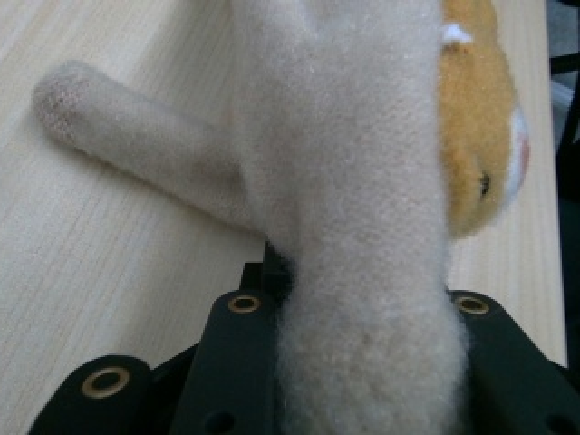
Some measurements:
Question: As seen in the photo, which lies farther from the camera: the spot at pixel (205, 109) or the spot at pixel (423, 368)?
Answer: the spot at pixel (205, 109)

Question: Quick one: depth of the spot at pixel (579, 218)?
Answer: about 30.0 cm

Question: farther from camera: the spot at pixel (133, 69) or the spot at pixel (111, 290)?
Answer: the spot at pixel (133, 69)

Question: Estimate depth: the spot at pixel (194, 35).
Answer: about 13.9 cm

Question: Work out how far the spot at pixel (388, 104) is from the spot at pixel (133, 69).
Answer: about 9.3 cm

